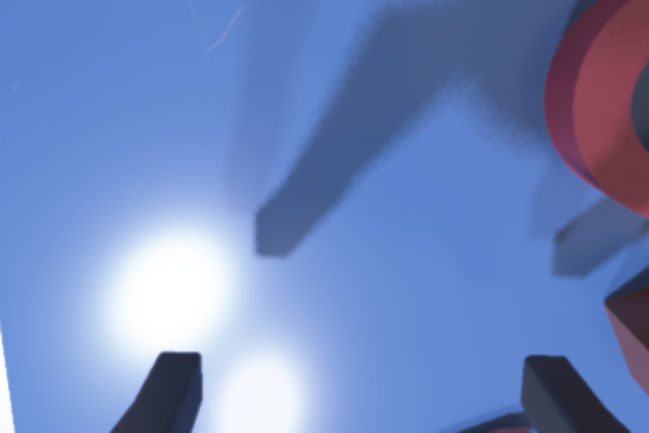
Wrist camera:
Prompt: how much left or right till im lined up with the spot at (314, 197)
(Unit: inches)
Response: Left 0.4 inches

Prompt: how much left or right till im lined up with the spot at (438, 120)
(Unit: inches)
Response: Right 0.9 inches

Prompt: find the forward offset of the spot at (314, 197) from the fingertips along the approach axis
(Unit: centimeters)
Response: 3.4 centimeters

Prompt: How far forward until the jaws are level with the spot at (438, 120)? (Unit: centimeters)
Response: 3.2 centimeters

